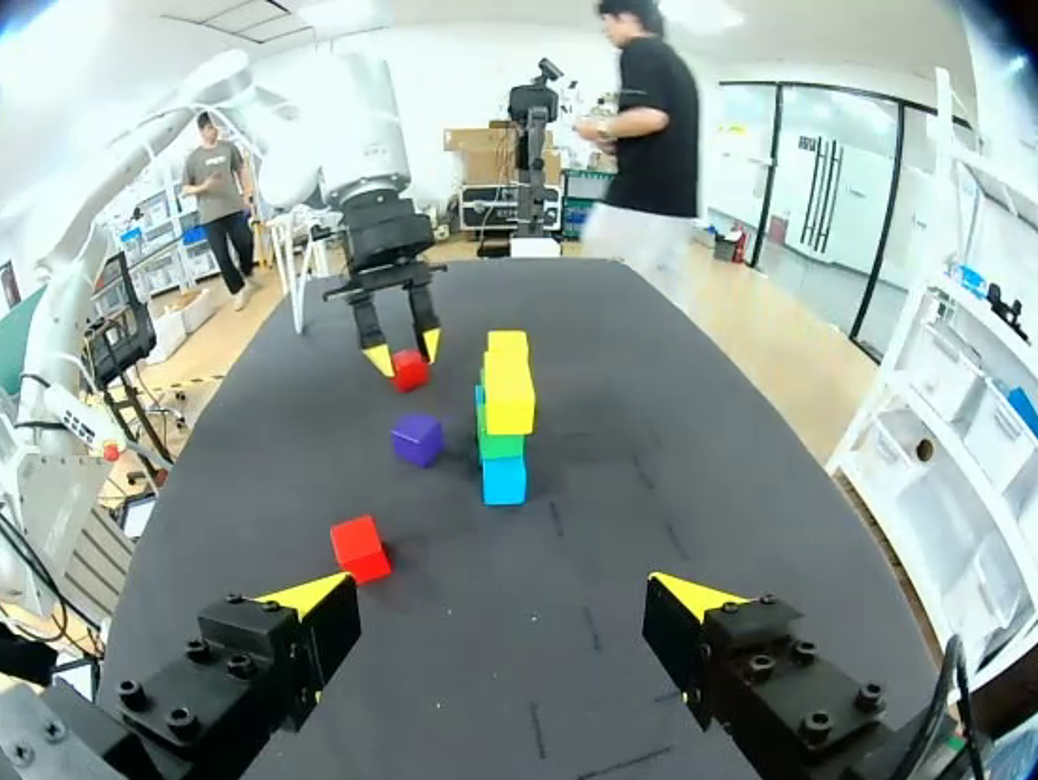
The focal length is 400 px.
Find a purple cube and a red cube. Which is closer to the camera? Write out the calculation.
Purple cube: pixel (418, 435), depth ≈ 31.1 cm
Red cube: pixel (355, 539), depth ≈ 23.5 cm
Depths: 23.5 < 31.1
Answer: red cube
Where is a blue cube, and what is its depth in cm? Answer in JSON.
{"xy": [506, 480], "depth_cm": 28.8}
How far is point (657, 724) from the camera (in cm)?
17.6
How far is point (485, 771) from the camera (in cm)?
15.8
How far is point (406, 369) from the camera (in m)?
0.392
